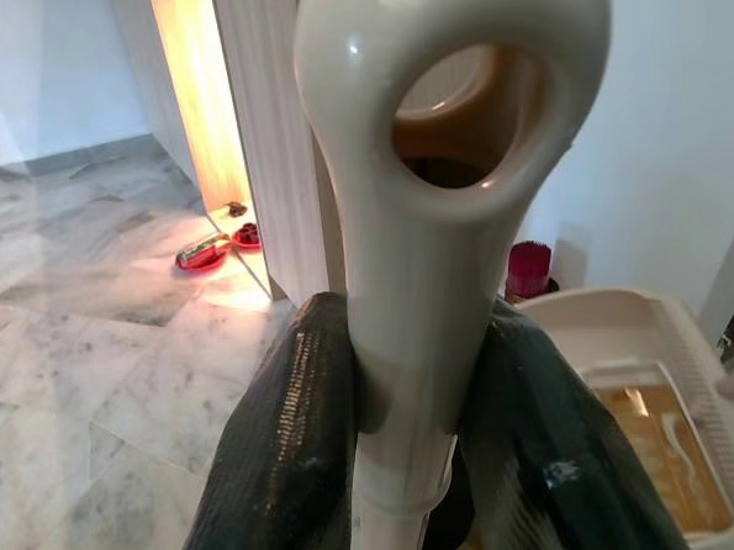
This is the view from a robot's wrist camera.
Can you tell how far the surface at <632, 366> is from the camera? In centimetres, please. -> 53.1 centimetres
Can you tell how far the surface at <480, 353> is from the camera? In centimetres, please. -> 7.9 centimetres
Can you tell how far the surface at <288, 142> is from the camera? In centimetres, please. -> 89.7 centimetres
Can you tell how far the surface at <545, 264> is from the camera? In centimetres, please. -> 95.7 centimetres
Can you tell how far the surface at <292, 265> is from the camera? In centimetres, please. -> 112.9 centimetres
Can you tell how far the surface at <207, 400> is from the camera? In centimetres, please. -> 111.2 centimetres
